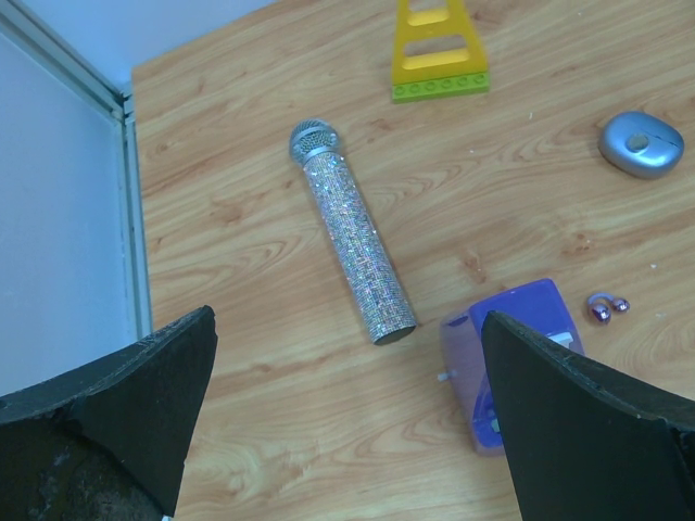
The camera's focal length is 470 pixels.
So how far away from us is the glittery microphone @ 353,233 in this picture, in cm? 41.4 centimetres
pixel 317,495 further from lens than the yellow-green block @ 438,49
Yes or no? no
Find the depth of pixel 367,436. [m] 0.388 metres
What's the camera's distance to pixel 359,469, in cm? 38.0 centimetres
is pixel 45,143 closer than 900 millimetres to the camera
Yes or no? yes
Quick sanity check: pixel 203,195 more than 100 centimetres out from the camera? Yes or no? no
